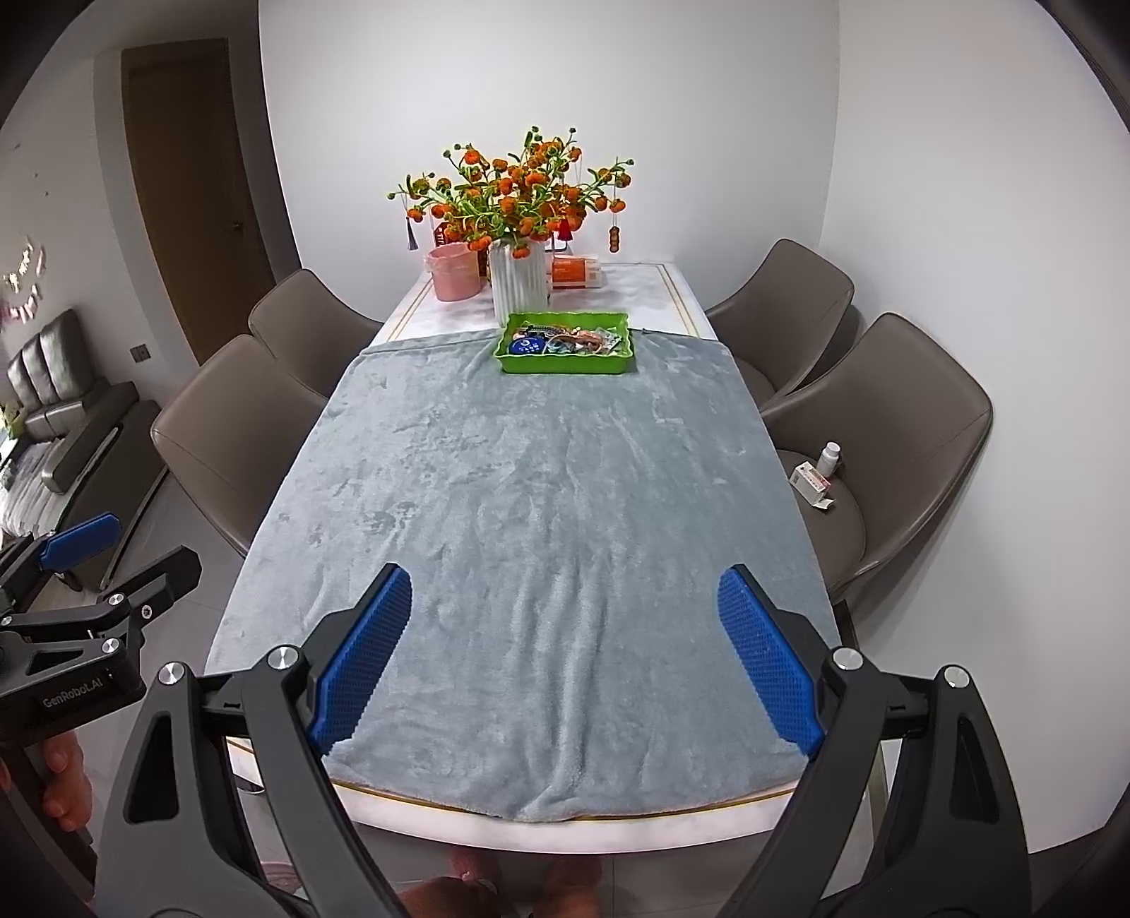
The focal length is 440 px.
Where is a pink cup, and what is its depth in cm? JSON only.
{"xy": [453, 265], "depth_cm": 99.6}
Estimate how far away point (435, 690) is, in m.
0.39
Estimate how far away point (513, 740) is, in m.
0.35
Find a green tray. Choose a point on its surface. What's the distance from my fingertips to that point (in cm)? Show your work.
Where the fingertips would meet: at (567, 575), depth ≈ 12.9 cm
Green tray: at (574, 320), depth ≈ 86.0 cm
Ahead = object depth - fingertip depth = 86.0 - 12.9 = 73.1 cm
Right of the fingertips ≈ 2.0 cm
Down from the fingertips ≈ -31.2 cm
Total distance = sqrt(ahead^2 + right^2 + down^2) = sqrt(73.1^2 + 2.0^2 + (-31.2)^2) = 79.5 cm
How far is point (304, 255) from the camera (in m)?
1.17
